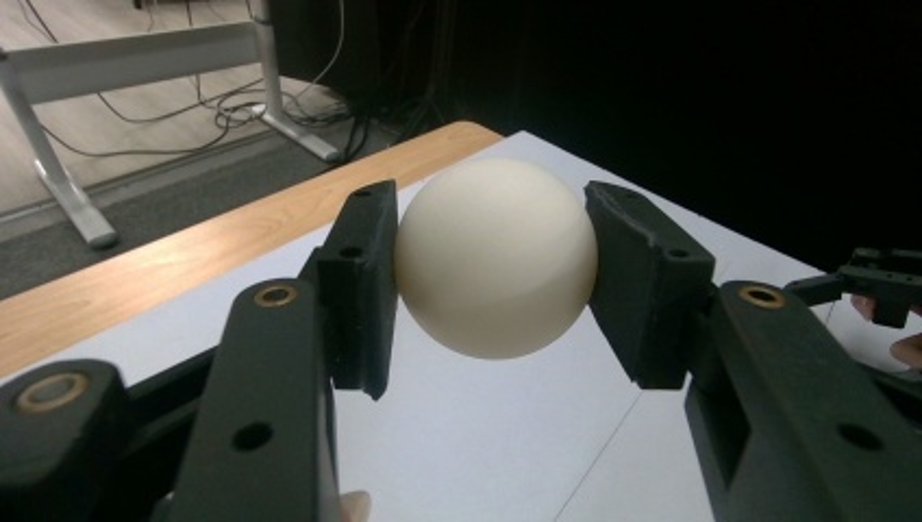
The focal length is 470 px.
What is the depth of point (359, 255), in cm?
8.5
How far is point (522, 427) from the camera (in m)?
0.310
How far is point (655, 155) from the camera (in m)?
1.219
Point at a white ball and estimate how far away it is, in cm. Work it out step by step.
Position in the image: (494, 255)
Endpoints: (396, 258), (596, 258)
Span in pixels = 596 - 396 = 200 px
Physical span ~ 4.4 cm
Distance = focal length * physical span / span in pixels = 470 * 4.4 / 200 = 10.3 cm
